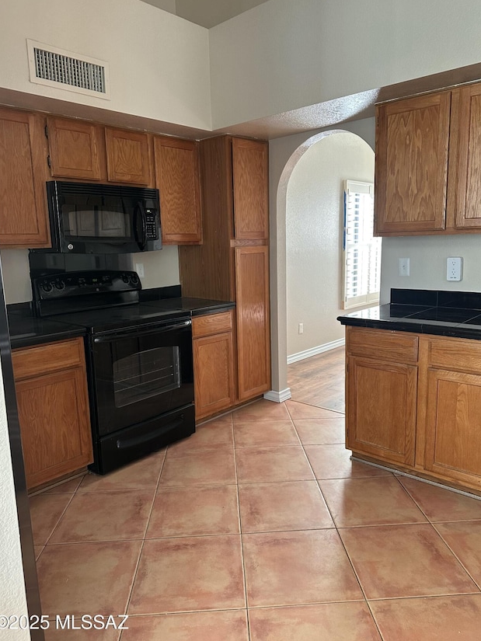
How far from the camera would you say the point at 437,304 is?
2.95m

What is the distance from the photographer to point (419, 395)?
254 cm

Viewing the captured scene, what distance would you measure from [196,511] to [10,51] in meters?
2.48

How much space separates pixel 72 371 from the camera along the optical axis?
2.65 metres

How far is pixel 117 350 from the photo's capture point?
9.20ft

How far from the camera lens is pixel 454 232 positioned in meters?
2.56

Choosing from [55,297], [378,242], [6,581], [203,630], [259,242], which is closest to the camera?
[6,581]

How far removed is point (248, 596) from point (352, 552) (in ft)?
1.72

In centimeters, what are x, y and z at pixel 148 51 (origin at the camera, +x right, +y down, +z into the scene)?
(-56, -164, 287)

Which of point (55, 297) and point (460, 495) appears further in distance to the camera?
point (55, 297)

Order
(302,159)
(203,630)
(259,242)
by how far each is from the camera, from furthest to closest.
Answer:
(302,159) → (259,242) → (203,630)

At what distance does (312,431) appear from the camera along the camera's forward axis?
3.37 metres

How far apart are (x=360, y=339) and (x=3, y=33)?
7.99ft

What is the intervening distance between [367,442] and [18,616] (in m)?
2.09

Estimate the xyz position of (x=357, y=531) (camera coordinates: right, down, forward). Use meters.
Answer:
(0.55, 1.00, 2.21)

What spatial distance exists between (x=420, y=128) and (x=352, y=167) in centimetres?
339

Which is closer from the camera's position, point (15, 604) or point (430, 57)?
point (15, 604)

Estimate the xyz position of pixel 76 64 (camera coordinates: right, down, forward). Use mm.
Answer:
(-890, -1393, 2548)

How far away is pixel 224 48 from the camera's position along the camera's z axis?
10.3 feet

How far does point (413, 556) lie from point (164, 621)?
108cm

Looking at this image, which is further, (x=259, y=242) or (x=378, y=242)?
(x=378, y=242)

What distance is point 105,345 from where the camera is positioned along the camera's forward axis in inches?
108

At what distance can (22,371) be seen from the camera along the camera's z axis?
2.43 meters
